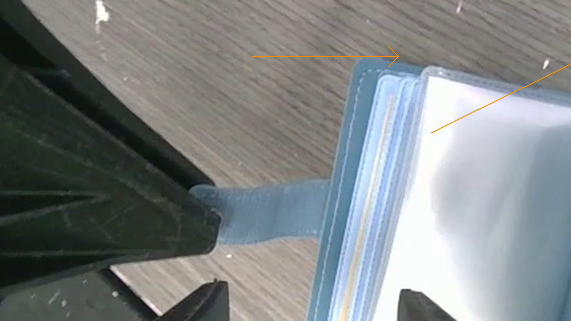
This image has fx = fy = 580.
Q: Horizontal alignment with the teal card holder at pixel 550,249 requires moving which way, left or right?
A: right
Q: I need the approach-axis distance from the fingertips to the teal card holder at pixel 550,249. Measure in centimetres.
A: 2.1
